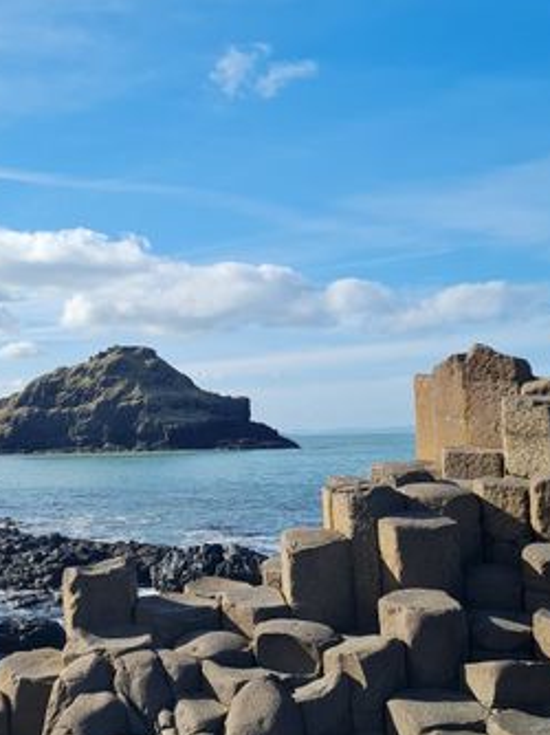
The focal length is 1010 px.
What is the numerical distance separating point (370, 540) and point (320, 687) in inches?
62.9

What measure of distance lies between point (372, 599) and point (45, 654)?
326cm

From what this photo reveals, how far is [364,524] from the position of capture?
9.12m

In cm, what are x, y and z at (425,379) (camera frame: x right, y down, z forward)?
(185, 16, 1254)

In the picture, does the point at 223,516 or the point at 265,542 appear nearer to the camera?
the point at 265,542

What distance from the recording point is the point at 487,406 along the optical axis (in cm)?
1119

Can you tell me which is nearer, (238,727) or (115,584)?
(238,727)

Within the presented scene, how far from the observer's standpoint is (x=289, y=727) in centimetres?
758

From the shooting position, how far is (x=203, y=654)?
8675 millimetres

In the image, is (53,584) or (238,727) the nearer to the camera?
(238,727)

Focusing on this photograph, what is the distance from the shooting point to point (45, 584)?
30.5 metres

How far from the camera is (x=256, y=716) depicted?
7603 millimetres

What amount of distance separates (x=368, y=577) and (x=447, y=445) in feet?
10.4

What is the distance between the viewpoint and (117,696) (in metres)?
8.29

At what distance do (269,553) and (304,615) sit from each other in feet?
90.0

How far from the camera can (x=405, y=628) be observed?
8.09 meters

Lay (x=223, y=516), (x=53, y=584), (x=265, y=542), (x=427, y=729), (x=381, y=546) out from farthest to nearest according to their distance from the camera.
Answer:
1. (x=223, y=516)
2. (x=265, y=542)
3. (x=53, y=584)
4. (x=381, y=546)
5. (x=427, y=729)

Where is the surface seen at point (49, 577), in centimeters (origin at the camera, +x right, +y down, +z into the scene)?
(-706, 660, 3110)

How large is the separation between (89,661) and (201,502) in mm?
52949

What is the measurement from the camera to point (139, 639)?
29.5 feet

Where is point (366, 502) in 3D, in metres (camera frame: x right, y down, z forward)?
(0.82, 1.23, 9.12)

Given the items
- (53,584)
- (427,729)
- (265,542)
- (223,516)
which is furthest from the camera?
(223,516)

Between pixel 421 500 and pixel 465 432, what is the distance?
2329 millimetres
